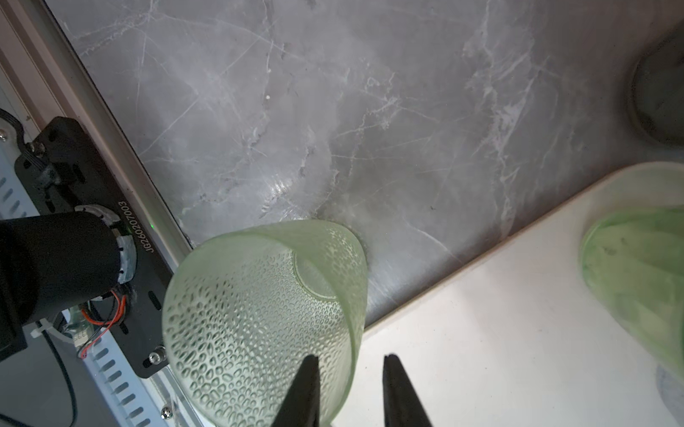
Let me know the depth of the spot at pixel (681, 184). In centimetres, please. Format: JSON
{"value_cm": 14.1}
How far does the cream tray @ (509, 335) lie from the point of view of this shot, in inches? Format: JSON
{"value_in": 6.9}
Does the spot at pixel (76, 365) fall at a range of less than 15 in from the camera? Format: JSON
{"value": true}
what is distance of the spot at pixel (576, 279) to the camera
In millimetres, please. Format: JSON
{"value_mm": 162}
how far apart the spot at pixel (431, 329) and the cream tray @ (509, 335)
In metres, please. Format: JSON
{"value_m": 0.047}
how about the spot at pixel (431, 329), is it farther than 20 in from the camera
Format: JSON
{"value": false}
